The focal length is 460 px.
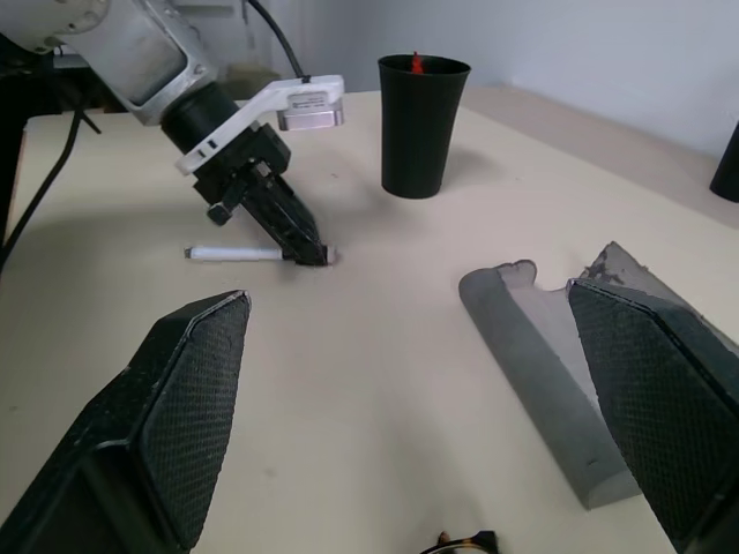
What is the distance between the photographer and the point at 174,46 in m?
0.25

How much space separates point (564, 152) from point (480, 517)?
48.9 centimetres

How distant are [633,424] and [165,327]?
80 mm

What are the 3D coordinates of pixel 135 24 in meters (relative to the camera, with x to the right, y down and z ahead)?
(-0.127, -0.138, 0.245)

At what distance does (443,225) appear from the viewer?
1.294 feet

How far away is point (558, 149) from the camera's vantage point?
0.57 metres

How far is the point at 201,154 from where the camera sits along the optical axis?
0.886 feet

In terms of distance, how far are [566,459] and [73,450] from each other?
0.672ft

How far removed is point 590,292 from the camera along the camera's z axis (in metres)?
0.09

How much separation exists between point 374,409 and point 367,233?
0.578ft

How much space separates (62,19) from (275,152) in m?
0.13

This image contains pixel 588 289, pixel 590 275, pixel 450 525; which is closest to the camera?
pixel 588 289

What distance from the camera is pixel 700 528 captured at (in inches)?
2.46

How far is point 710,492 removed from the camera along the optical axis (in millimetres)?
60

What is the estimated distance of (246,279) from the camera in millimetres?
317

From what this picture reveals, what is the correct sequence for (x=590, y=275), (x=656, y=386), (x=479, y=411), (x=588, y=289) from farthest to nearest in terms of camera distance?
(x=590, y=275)
(x=479, y=411)
(x=588, y=289)
(x=656, y=386)

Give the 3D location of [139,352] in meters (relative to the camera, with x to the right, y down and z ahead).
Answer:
(-0.035, 0.012, 0.068)

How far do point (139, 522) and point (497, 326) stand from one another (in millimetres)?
230

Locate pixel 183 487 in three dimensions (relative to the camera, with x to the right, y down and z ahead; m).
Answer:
(-0.027, 0.031, 0.065)

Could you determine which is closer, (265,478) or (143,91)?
(265,478)

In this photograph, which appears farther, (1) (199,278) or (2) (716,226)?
(2) (716,226)

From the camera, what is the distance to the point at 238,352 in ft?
0.31
